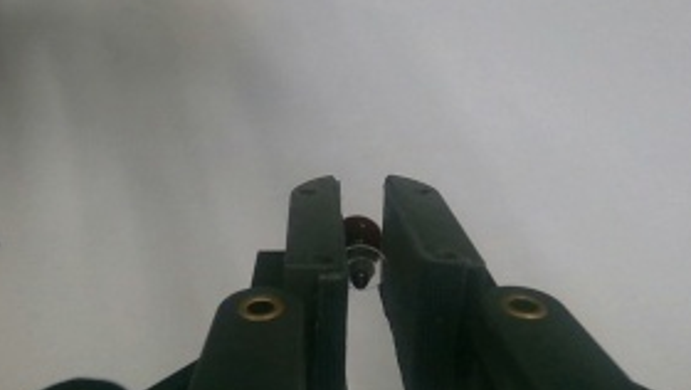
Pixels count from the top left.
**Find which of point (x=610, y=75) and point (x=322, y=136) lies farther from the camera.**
Point (x=610, y=75) is further away.

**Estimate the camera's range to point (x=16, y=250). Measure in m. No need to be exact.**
About 0.16 m from the camera.

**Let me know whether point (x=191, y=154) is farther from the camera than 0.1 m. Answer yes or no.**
Yes

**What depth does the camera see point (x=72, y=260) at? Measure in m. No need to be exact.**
0.16 m or so.

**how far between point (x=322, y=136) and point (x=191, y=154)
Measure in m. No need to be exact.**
That's roughly 0.05 m.

